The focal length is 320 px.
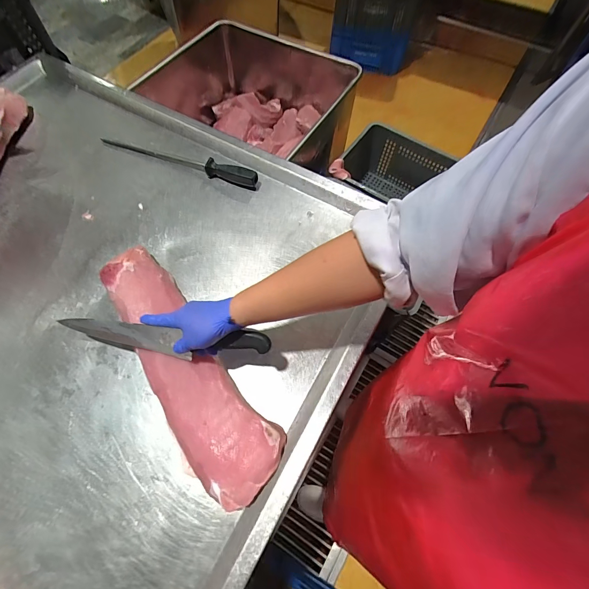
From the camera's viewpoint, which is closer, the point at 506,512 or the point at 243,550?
the point at 506,512

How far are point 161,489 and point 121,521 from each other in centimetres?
6.9

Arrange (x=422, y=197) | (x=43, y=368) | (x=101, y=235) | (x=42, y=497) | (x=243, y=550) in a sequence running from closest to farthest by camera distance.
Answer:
1. (x=422, y=197)
2. (x=243, y=550)
3. (x=42, y=497)
4. (x=43, y=368)
5. (x=101, y=235)

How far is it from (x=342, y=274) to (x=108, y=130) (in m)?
0.749

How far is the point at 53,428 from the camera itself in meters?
0.537

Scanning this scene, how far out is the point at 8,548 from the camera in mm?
471

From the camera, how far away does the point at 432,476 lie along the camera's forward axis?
0.310m

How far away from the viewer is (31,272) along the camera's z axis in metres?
0.650

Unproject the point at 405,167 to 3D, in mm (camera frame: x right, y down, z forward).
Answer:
(490, -558, 1409)

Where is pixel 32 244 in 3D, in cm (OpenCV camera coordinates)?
(-55.5, -10.5, 67.7)

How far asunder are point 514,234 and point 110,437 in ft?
2.042

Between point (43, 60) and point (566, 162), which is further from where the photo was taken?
point (43, 60)

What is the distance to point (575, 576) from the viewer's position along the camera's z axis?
18.0cm

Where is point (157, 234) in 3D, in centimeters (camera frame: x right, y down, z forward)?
(-29.5, -12.8, 68.7)

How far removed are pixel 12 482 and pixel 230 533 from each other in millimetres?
358

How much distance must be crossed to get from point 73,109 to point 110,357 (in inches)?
26.81

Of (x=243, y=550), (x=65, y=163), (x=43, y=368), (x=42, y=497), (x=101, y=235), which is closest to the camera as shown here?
(x=243, y=550)

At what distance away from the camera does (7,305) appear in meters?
0.618

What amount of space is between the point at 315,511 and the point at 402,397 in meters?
0.958

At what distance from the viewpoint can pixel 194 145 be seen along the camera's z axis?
0.776 m

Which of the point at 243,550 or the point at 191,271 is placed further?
the point at 191,271

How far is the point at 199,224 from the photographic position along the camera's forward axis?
69.5cm

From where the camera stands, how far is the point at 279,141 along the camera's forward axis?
150.7 cm
